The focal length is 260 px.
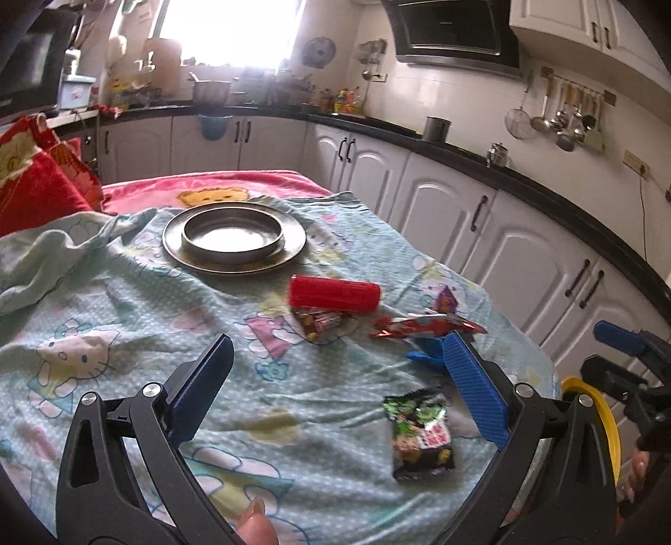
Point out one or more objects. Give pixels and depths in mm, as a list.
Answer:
- table (125, 293): 197 mm

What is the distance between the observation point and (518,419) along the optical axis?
0.05m

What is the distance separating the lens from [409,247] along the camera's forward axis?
0.42m

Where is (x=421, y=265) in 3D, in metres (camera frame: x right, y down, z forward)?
(0.133, -0.002, 0.382)

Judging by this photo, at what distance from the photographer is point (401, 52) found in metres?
1.25

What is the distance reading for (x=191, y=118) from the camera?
3.424ft

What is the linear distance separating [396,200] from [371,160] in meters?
0.23

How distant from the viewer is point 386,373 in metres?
0.21

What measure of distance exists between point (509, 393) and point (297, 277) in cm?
20.3

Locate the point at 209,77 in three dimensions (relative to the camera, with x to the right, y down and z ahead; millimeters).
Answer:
(-887, -1337, 1298)

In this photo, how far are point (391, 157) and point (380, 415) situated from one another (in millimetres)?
1033

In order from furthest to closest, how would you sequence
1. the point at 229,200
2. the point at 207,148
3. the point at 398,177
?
the point at 207,148
the point at 398,177
the point at 229,200

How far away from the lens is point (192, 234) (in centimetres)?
31.0

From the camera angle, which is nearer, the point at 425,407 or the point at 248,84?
the point at 425,407

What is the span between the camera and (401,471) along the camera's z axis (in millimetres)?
128

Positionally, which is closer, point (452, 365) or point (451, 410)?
point (452, 365)

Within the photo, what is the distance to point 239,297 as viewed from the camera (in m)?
0.25

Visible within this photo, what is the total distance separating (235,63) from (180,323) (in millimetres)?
2003
